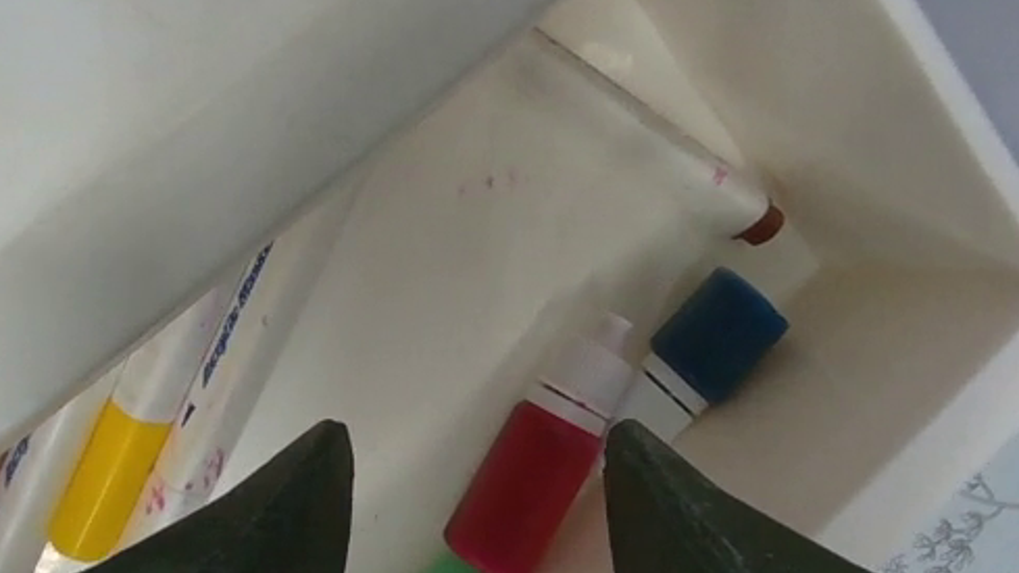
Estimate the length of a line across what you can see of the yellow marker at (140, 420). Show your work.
Actual size ≈ 1.3 cm
Edge pixels: (107, 405), (169, 434)
Apparent size = √((169 - 107)² + (434 - 405)²) = 68 px
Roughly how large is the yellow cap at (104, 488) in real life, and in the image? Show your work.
Actual size ≈ 3.0 cm
Edge pixels: (71, 558), (137, 420)
Apparent size = √((137 - 71)² + (558 - 420)²) = 153 px
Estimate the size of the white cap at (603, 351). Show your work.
Actual size ≈ 2.0 cm
Edge pixels: (575, 398), (623, 320)
Apparent size = √((623 - 575)² + (398 - 320)²) = 92 px
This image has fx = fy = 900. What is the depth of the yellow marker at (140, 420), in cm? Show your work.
Distance = focal length × actual size / apparent size = 900 × 1.3 / 68 = 17.2 cm
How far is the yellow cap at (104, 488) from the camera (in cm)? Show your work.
Distance = focal length × actual size / apparent size = 900 × 3.0 / 153 = 17.6 cm
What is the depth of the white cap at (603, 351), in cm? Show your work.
Distance = focal length × actual size / apparent size = 900 × 2.0 / 92 = 19.6 cm
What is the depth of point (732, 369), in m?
0.188
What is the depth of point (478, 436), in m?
0.197
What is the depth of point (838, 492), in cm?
14.7
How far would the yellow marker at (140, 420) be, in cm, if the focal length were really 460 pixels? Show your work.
Distance = focal length × actual size / apparent size = 460 × 1.3 / 68 = 8.8 cm
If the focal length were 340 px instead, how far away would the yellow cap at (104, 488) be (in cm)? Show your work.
Distance = focal length × actual size / apparent size = 340 × 3.0 / 153 = 6.7 cm
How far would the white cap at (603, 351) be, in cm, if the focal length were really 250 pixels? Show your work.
Distance = focal length × actual size / apparent size = 250 × 2.0 / 92 = 5.4 cm
